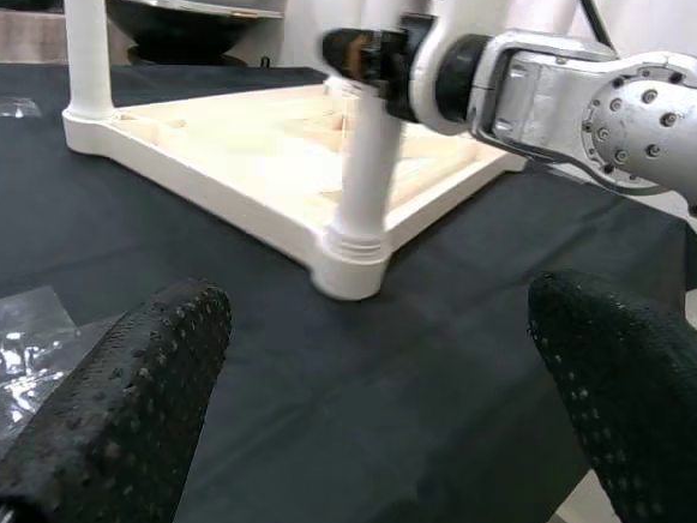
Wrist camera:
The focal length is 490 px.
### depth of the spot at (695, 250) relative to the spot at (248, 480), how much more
about 440 mm

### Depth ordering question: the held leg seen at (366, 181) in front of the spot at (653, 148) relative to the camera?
no

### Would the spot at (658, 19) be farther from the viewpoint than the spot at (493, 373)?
yes

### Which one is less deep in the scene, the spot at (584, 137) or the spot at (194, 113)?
the spot at (584, 137)

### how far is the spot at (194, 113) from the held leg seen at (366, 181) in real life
about 304 mm

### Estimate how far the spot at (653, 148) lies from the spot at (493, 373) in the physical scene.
about 160 mm

